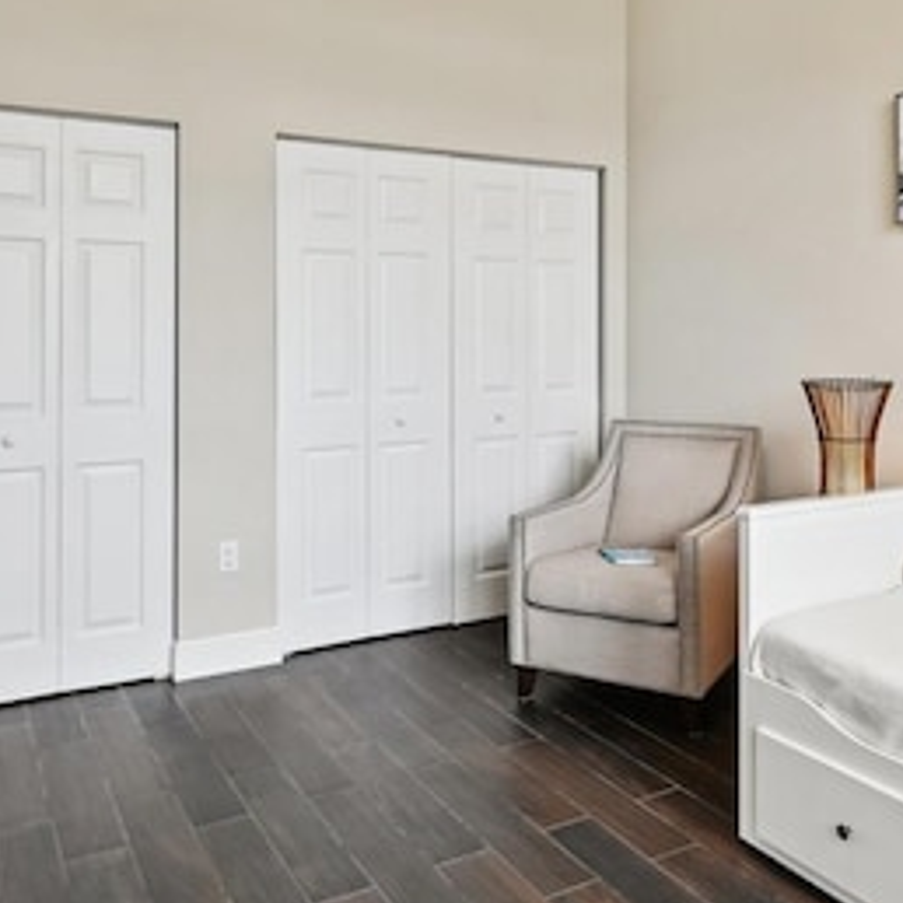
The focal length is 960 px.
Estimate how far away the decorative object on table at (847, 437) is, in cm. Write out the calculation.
Edge pixels: (846, 377), (846, 495)
Real size ≈ 35.6 cm
Size in pixels = 495 - 377 = 118 px
Distance = focal length × real size / size in pixels = 960 × 35.6 / 118 = 289.6 cm
